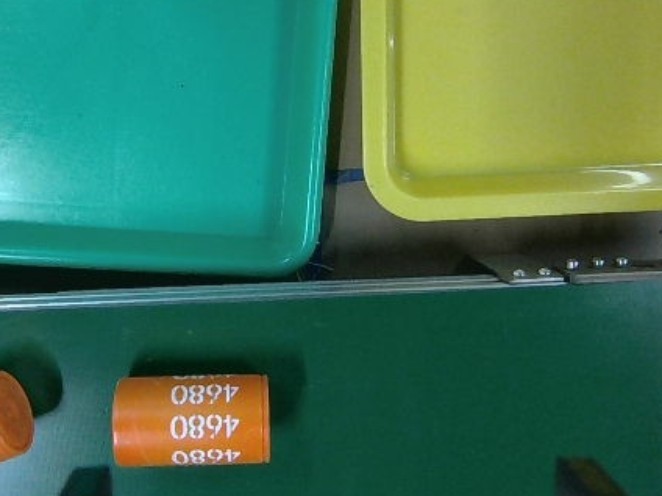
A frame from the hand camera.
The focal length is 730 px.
[request] Distance of point 422,33 from the lens? Tell me briefly.
[reply] About 438 millimetres from the camera.
[request] Guess how far point 127,39 is from the lens. Answer in a sentence.
[reply] I'd say 419 millimetres.
[request] I want to know how far point 234,86 is from the camera. Answer in a sentence.
[reply] The depth is 433 millimetres.
